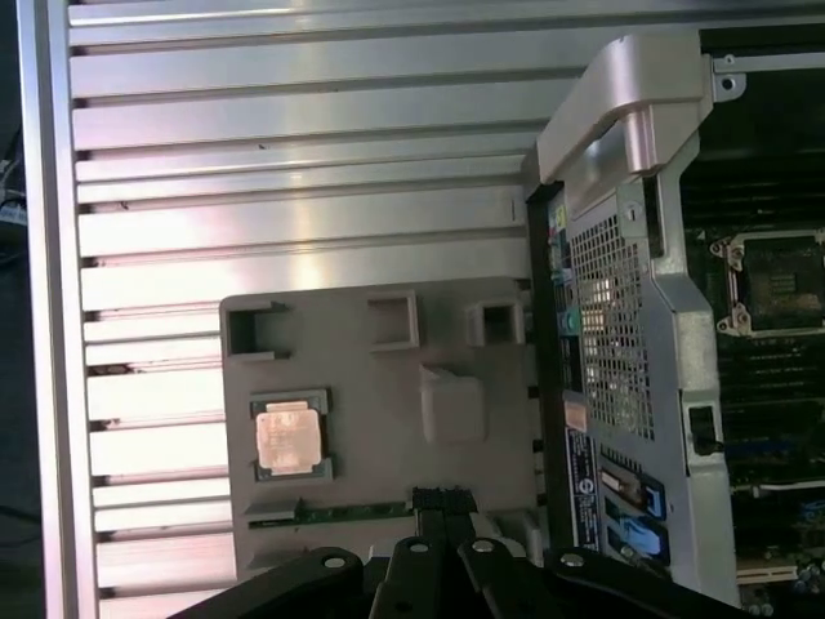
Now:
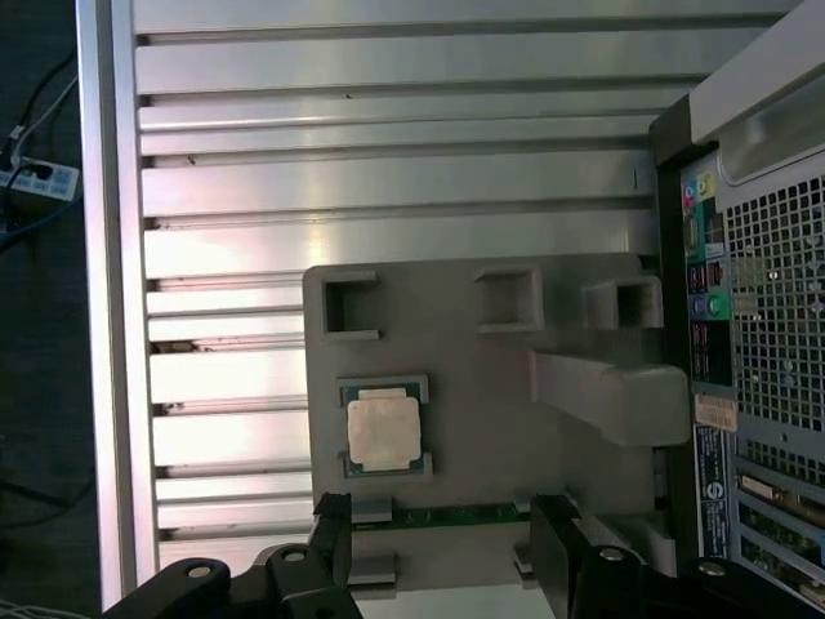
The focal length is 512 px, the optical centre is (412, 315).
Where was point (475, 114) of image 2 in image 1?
[370, 159]
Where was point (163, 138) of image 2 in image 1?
[98, 188]
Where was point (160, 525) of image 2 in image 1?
[97, 529]
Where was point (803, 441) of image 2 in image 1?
[624, 439]
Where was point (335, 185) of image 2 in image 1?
[250, 224]
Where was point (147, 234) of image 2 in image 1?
[84, 271]
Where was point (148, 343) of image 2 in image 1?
[86, 367]
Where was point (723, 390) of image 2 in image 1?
[578, 396]
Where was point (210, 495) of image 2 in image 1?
[142, 500]
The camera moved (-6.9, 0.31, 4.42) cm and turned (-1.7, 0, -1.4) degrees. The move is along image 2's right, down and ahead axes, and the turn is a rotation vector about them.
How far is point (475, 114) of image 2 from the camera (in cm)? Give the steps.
Match in image 1: (370, 159)
Lens distortion: small
With the camera's turn undone = (370, 159) rotated by (1.7, 0, 1.4) degrees = (374, 141)
Disparity in x = 374 - 475 = -101 px
Pixels from centre = 374 - 412 = -38 px
Depth = (focal length * move right - pixels from centre * move ahead) / disparity = (512 * (-6.9) - (-38) * 4.42) / (-101) = (-3532.8 - (-167.96)) / (-101) = -3364.84 / (-101) = 33.3 cm
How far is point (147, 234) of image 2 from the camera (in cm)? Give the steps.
Match in image 1: (84, 271)
Lens distortion: small
With the camera's turn undone = (84, 271) rotated by (1.7, 0, 1.4) degrees = (84, 248)
Disparity in x = 84 - 147 = -63 px
Pixels from centre = 84 - 412 = -328 px
Depth = (focal length * move right - pixels from centre * move ahead) / disparity = (512 * (-6.9) - (-328) * 4.42) / (-63) = (-3532.8 - (-1449.76)) / (-63) = -2083.04 / (-63) = 33.1 cm
